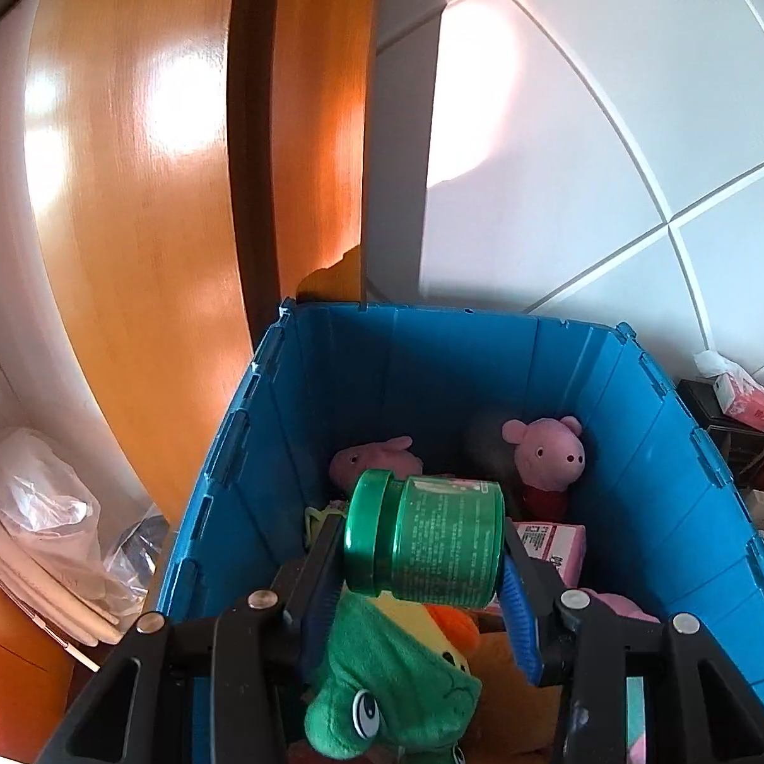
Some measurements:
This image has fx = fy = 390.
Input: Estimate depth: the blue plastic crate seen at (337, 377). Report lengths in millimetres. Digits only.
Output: 457
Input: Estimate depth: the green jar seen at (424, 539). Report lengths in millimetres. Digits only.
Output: 98
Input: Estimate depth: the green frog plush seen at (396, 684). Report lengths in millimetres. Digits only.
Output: 160
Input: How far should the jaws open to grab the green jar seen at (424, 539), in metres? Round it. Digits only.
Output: 0.04
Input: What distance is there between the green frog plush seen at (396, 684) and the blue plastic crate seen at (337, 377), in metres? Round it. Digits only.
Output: 0.36
